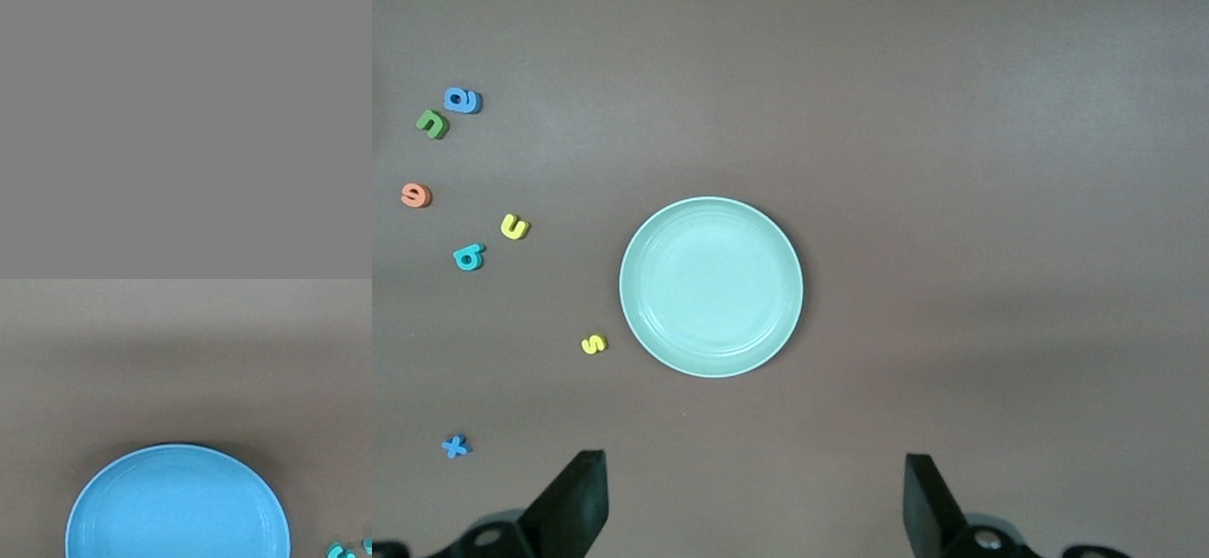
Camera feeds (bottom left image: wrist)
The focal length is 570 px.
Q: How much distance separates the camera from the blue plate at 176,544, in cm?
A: 52
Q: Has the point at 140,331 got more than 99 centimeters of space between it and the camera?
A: No.
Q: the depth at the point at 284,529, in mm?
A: 492
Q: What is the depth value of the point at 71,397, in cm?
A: 49
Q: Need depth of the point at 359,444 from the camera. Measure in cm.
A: 50
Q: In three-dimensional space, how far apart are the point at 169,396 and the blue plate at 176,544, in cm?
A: 14
